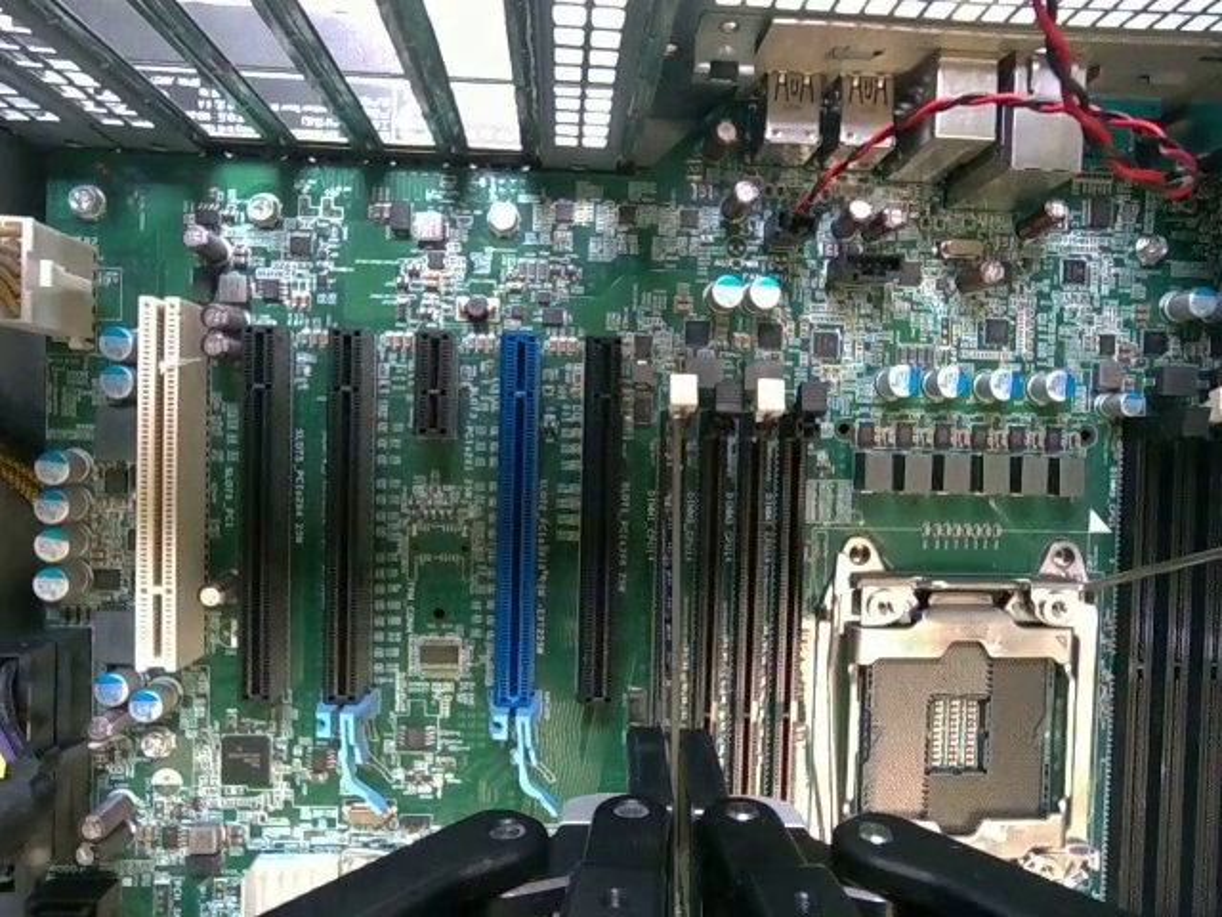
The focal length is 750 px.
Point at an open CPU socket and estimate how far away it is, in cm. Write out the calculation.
Location: (957, 705)
Endpoints: (807, 707), (1095, 713)
Apparent size = sqrt((1095 - 807)^2 + (713 - 707)^2) = 288 px
True size: about 7.9 cm
Distance = focal length * true size / apparent size = 750 * 7.9 / 288 = 20.6 cm
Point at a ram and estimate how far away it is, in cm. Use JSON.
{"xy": [674, 575], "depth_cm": 18.9}
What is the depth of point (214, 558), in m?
0.184
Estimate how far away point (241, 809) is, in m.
0.187
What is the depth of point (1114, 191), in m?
0.197
